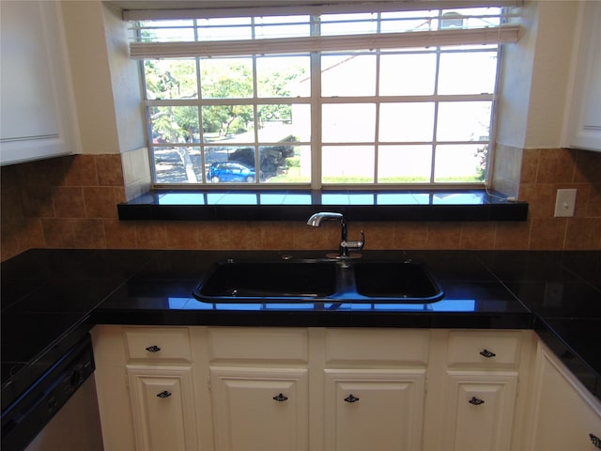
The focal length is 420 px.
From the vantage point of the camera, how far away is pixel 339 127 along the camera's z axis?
203 cm

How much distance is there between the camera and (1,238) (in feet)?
5.98

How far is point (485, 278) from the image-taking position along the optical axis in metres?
1.59

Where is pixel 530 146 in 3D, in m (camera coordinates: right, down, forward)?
(0.94, -0.33, 1.73)

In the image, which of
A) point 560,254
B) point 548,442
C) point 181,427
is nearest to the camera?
point 548,442

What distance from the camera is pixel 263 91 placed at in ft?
6.62

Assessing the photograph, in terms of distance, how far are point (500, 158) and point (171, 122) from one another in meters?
1.58

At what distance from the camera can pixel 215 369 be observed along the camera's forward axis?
57.8 inches

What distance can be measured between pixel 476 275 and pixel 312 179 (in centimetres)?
89

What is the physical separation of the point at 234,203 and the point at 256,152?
356 mm

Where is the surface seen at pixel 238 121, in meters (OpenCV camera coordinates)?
(-0.30, -0.51, 2.06)

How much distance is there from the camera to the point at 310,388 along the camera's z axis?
147 centimetres

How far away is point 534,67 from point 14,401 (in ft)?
6.71

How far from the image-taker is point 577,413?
3.72 feet

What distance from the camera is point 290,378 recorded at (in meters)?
1.46

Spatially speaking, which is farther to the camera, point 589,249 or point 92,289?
point 589,249

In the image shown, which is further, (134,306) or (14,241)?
(14,241)

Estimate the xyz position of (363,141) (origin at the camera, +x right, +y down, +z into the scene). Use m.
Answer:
(0.31, -0.40, 2.03)

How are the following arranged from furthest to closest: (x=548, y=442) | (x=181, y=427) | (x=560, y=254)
(x=560, y=254) → (x=181, y=427) → (x=548, y=442)

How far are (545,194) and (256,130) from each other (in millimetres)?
1317

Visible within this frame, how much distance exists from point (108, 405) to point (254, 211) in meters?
0.91

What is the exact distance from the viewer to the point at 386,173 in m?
2.07
